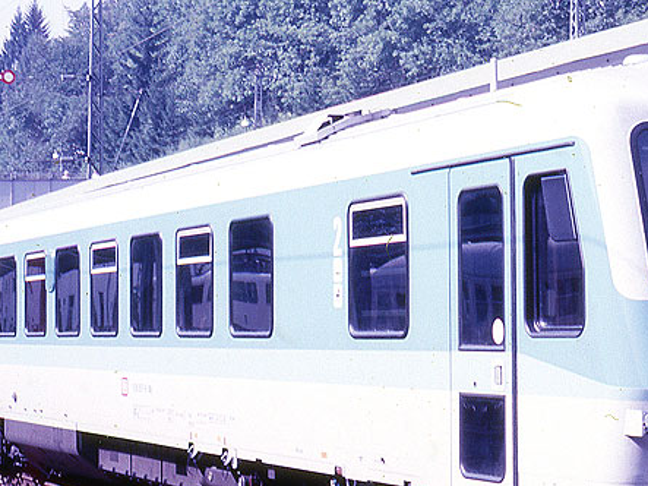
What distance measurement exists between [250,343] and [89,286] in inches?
158

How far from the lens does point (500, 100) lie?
359 inches

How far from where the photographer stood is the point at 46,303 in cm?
1666

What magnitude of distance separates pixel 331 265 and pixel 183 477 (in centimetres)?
380

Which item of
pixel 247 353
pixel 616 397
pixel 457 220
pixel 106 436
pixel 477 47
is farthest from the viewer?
pixel 477 47

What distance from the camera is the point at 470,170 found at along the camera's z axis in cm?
898

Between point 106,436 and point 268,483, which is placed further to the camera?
point 106,436

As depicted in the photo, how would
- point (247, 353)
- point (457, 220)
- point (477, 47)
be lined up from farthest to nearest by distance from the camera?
1. point (477, 47)
2. point (247, 353)
3. point (457, 220)

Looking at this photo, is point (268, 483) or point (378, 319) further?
point (268, 483)

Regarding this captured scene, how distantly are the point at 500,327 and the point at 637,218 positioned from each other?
3.77ft

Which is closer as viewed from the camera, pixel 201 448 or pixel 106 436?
pixel 201 448

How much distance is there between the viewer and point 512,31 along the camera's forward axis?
72.3 metres

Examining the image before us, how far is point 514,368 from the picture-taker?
8500 mm

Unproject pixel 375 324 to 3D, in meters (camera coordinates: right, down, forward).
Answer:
(0.34, 0.54, 10.00)

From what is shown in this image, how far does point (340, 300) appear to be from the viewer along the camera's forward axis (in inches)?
412

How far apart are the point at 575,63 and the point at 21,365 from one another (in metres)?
8.03

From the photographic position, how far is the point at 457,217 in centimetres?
910

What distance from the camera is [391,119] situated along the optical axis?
10.6m

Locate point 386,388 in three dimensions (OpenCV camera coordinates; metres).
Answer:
(0.41, 0.95, 9.79)

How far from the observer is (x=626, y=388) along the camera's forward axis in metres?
7.65

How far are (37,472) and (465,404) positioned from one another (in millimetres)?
11223

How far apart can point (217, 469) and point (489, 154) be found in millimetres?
4941

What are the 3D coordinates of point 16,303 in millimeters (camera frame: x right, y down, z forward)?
(-3582, 710, 17811)
